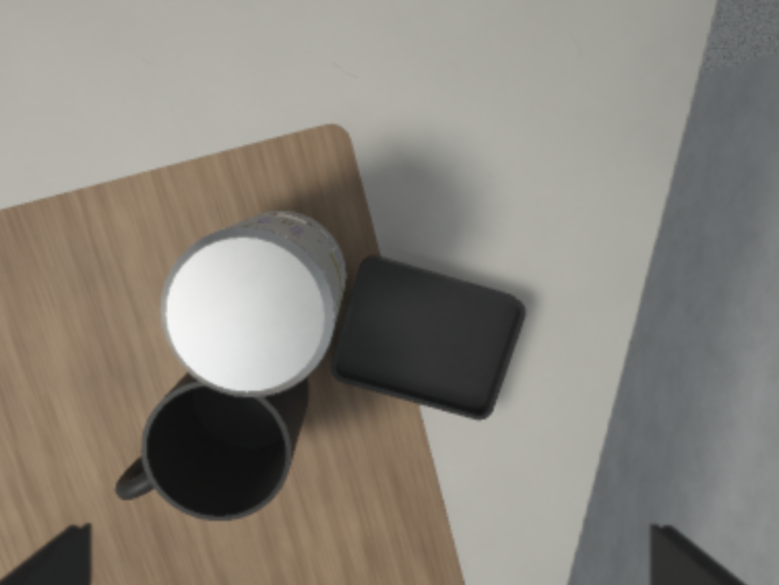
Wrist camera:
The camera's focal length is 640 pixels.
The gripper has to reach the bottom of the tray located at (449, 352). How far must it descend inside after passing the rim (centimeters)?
1.1

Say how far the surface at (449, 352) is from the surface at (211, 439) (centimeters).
15.1

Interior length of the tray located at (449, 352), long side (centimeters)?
9.3

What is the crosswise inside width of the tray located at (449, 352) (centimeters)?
7.0

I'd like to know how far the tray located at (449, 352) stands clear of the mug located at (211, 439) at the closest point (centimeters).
1.7

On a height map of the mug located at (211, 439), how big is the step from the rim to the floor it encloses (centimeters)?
7.7

